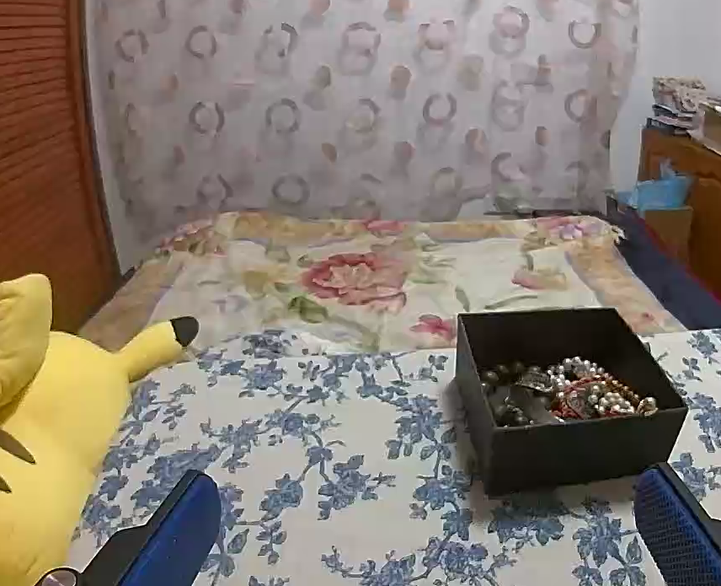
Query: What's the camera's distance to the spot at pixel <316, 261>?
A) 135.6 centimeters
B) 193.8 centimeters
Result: A) 135.6 centimeters
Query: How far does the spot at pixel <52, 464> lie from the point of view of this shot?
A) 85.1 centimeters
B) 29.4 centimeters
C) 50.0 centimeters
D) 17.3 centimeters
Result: C) 50.0 centimeters
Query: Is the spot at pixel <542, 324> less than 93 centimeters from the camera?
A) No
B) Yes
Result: B) Yes
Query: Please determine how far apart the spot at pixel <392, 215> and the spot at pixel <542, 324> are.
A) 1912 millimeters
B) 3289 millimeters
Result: A) 1912 millimeters
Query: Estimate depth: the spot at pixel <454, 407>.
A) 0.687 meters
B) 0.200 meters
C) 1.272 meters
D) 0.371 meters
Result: D) 0.371 meters
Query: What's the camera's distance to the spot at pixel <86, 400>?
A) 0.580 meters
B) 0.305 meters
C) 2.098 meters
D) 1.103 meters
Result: A) 0.580 meters
